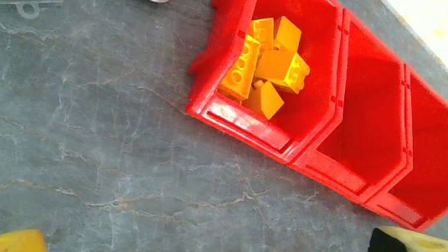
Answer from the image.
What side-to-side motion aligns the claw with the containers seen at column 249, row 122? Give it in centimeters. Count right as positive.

3.9

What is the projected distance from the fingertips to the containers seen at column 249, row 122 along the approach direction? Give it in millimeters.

196

